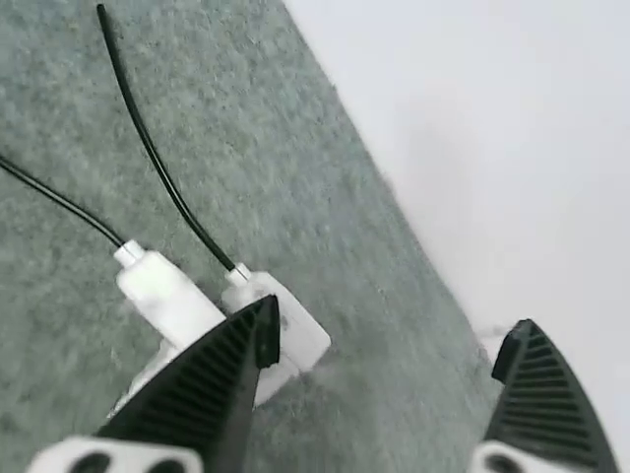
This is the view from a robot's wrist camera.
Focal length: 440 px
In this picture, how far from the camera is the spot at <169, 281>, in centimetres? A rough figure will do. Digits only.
17
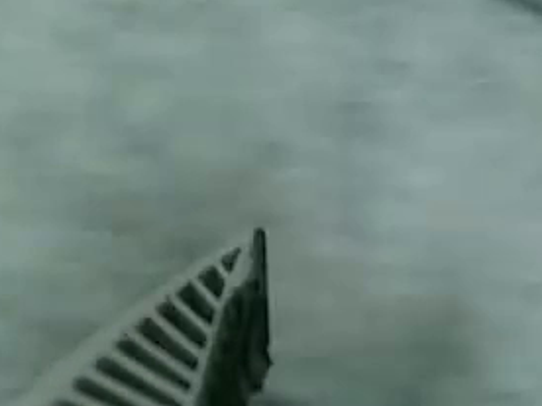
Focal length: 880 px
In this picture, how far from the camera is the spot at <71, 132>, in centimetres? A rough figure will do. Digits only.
18
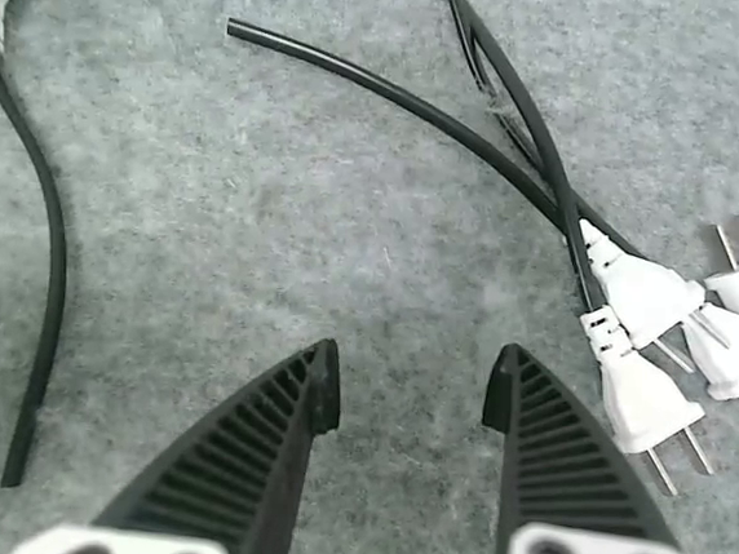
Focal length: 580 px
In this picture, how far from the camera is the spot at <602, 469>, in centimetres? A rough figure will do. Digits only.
9
